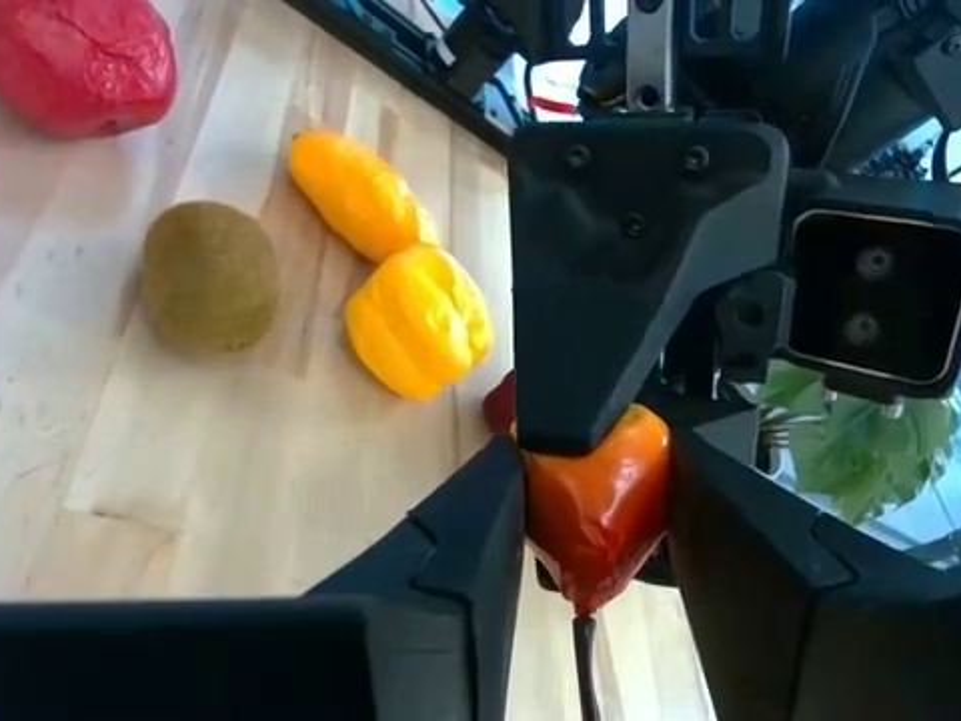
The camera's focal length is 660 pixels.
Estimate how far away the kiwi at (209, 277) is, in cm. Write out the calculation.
Physical size: about 6.9 cm
Edge pixels: (209, 201), (209, 351)
Apparent size = 351 - 201 = 150 px
Distance from the camera = focal length * physical size / apparent size = 660 * 6.9 / 150 = 30.4 cm
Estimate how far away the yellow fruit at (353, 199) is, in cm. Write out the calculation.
Physical size: about 5.3 cm
Edge pixels: (325, 222), (393, 168)
Apparent size = sqrt((393 - 325)^2 + (222 - 168)^2) = 87 px
Distance from the camera = focal length * physical size / apparent size = 660 * 5.3 / 87 = 40.2 cm
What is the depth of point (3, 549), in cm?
22.4
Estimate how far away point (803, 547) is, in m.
0.066
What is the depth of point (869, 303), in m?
0.170
